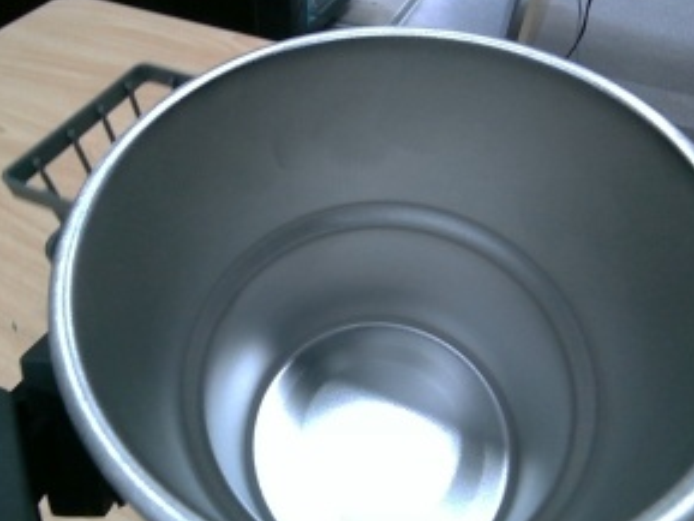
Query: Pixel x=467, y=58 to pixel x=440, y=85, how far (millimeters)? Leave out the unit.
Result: 5
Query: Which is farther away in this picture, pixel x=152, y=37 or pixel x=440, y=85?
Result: pixel x=152, y=37
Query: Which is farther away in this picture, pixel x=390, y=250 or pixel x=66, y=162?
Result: pixel x=66, y=162
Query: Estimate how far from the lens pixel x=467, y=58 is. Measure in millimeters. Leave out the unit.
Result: 73
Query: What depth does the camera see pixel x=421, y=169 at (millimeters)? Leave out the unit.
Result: 87
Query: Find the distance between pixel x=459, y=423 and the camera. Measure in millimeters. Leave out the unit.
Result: 103
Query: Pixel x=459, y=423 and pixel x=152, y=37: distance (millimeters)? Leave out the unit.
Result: 474
